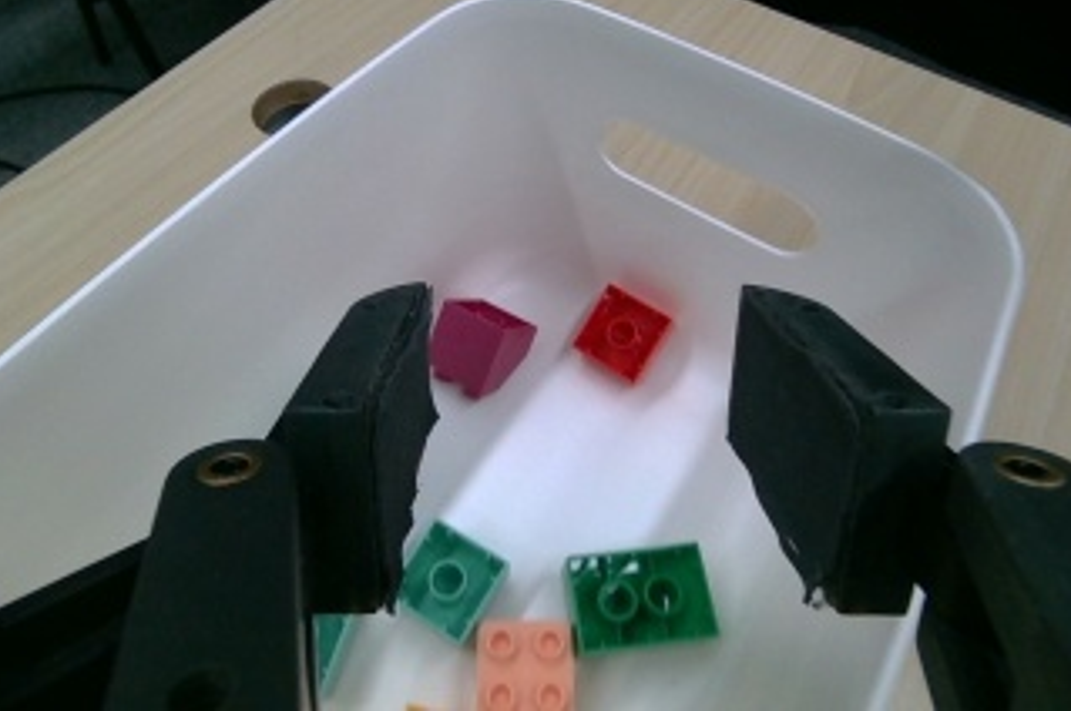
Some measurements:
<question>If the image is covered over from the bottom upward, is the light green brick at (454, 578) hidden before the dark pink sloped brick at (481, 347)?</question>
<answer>yes</answer>
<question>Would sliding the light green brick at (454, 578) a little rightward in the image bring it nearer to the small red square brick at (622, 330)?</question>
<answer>yes</answer>
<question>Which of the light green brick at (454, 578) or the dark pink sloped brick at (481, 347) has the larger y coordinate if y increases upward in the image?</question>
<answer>the dark pink sloped brick</answer>
